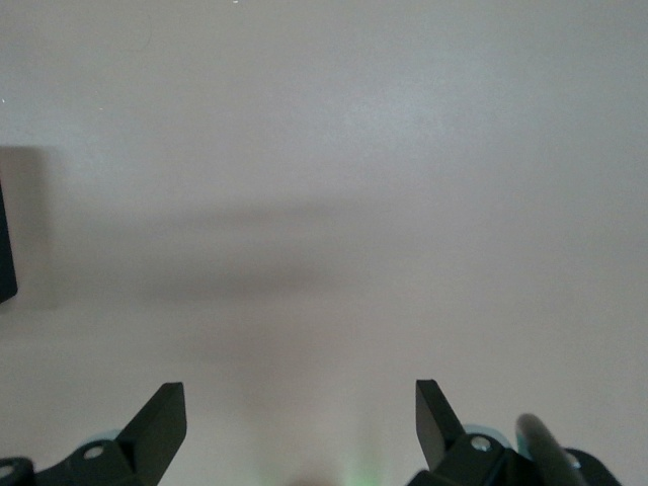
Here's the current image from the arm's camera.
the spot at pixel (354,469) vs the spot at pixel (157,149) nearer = the spot at pixel (157,149)
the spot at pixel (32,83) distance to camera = 55 cm
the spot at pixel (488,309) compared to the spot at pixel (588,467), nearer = the spot at pixel (588,467)
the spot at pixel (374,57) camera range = 53 cm
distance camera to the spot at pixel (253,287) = 61 cm
